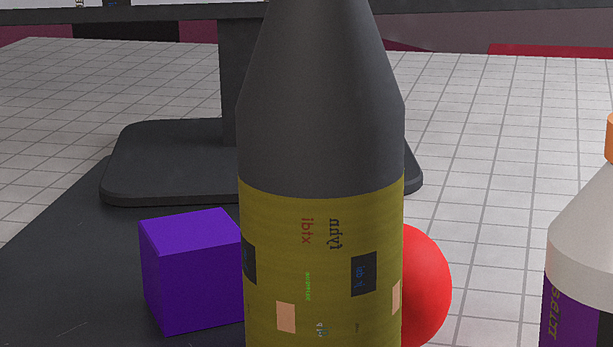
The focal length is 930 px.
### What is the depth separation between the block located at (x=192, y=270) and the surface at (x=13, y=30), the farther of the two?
154.8 inches

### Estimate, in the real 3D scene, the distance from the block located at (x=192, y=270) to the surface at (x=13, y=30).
165.7 inches

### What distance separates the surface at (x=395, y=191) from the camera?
12.7 inches

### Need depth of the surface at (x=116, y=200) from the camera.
23.9 inches

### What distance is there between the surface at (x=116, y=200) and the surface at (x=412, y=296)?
10.6 inches

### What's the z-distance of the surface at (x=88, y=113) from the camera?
32.4 inches

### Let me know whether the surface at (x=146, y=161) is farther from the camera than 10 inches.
yes

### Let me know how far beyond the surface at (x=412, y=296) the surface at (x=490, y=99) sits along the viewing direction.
17.3 inches

